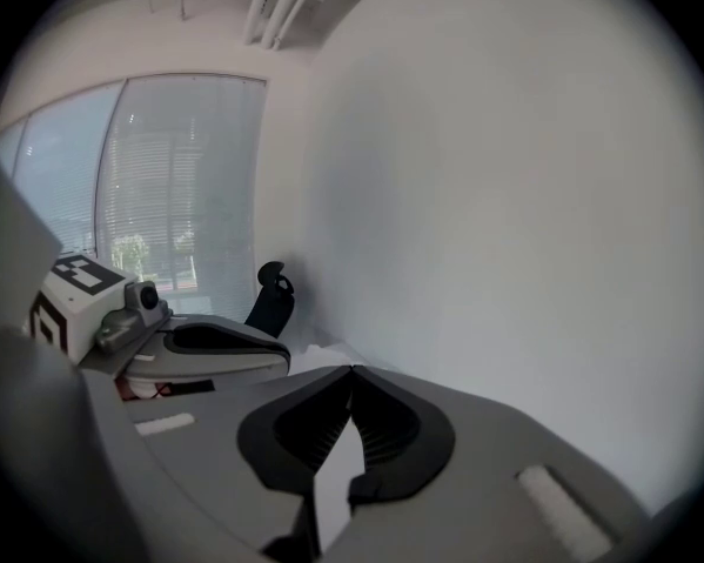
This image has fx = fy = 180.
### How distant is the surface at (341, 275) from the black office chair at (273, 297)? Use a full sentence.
The straight-line distance between the black office chair at (273, 297) and the surface at (341, 275) is 39.7 centimetres.

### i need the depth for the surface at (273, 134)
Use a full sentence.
In camera coordinates, the surface at (273, 134) has a depth of 83.3 centimetres.

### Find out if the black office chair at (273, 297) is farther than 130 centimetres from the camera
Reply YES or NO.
NO

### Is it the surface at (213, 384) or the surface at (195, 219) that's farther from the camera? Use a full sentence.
Between the surface at (195, 219) and the surface at (213, 384), the one that lies farther from the camera is the surface at (195, 219).

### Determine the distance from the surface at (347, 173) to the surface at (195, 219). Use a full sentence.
As the crow flies, the surface at (347, 173) to the surface at (195, 219) is 86.2 centimetres.

